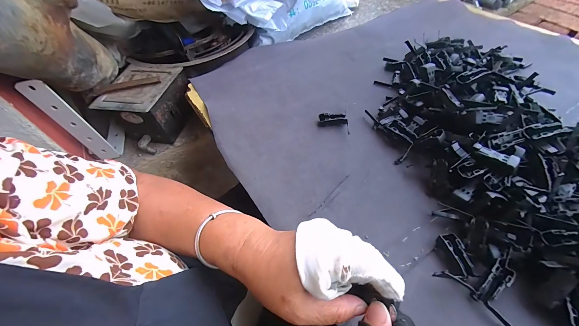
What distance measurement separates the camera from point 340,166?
1.215 feet

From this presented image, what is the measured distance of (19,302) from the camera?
126 millimetres

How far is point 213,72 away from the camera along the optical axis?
21.81 inches

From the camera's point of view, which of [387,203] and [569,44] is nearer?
[387,203]

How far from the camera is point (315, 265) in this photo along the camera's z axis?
0.575ft

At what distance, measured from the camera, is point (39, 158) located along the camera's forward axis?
19.5 centimetres

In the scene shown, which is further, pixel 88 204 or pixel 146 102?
pixel 146 102

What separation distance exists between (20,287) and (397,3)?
1194mm

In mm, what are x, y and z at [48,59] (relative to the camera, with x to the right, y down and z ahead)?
(-327, -141, 334)

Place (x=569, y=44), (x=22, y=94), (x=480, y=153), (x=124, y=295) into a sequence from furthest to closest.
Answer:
(x=569, y=44), (x=22, y=94), (x=480, y=153), (x=124, y=295)

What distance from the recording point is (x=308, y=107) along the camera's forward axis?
454 mm

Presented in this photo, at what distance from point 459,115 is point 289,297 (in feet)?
1.103

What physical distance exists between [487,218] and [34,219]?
0.413 m

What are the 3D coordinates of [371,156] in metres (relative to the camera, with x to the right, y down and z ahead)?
(0.129, -0.009, 0.385)

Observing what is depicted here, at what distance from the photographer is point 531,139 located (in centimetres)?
30.1

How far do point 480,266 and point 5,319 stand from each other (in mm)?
387

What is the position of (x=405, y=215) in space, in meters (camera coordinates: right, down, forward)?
(0.150, 0.068, 0.316)

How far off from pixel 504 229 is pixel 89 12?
0.650m

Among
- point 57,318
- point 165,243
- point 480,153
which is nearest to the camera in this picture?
point 57,318

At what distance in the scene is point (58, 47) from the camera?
34.0 centimetres

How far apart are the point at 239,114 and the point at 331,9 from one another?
1.914 feet

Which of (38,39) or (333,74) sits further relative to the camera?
(333,74)

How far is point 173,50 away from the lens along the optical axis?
524mm
